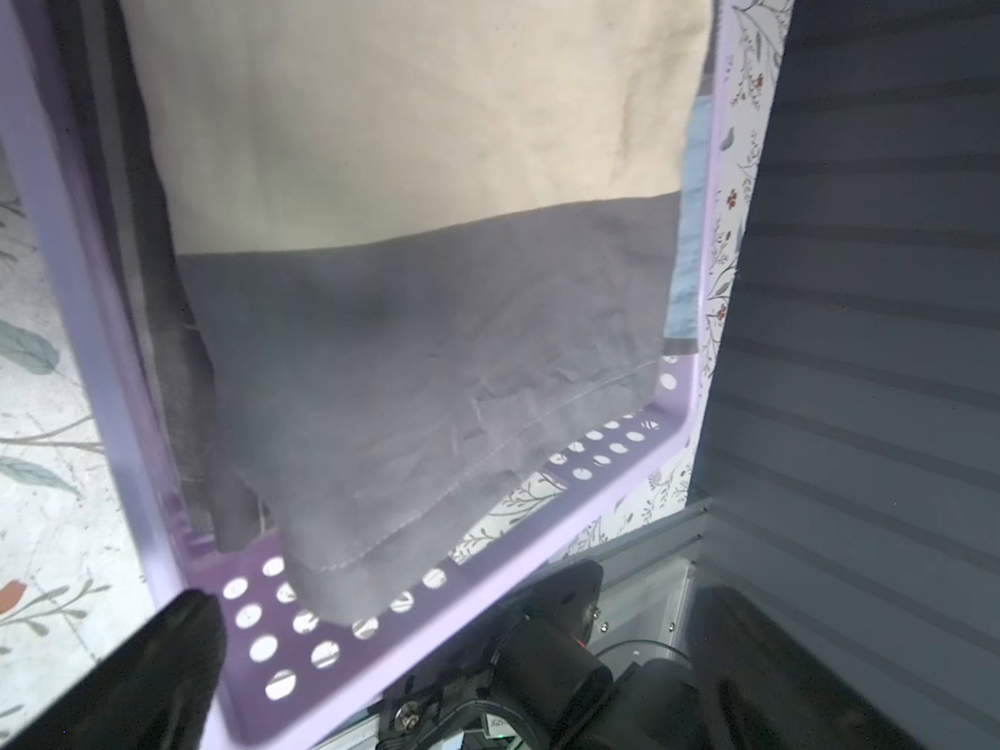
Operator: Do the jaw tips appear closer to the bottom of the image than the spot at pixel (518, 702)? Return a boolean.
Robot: false
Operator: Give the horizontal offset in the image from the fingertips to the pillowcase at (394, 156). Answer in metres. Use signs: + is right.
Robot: -0.014
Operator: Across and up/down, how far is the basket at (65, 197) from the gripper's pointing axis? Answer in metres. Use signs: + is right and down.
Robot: (-0.069, -0.068)
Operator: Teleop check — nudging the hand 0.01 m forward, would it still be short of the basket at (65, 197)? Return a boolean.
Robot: true
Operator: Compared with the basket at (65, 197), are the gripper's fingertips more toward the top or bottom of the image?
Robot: bottom
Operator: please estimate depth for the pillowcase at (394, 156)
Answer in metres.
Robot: 0.126
